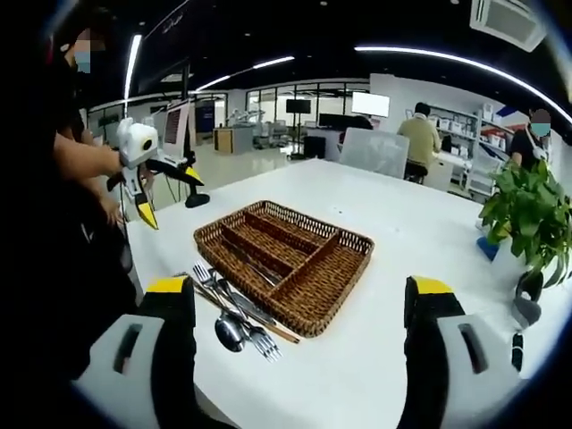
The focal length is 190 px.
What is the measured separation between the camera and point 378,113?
267.0 cm

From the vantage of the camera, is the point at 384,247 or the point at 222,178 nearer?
the point at 384,247

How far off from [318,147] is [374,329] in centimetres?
478.7

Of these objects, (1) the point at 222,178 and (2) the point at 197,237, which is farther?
(1) the point at 222,178

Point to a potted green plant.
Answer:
[532,209]

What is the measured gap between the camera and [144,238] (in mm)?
424

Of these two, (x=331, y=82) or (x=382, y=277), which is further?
(x=331, y=82)

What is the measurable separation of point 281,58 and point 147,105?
15.177 feet

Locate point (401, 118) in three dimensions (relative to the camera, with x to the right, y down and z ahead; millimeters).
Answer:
(2944, -2274, 4367)

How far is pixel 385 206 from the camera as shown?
0.663 m

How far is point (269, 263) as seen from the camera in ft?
1.211

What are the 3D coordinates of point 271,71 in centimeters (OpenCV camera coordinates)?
(-87.7, -439.0, 540.5)

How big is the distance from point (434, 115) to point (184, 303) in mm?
5624

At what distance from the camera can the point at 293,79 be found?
5.308 m

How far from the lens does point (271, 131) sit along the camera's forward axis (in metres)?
5.559

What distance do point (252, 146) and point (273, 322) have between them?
222.12 inches

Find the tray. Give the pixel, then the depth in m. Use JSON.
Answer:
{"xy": [340, 239], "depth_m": 0.448}

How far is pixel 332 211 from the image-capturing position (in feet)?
2.043

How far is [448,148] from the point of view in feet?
12.099
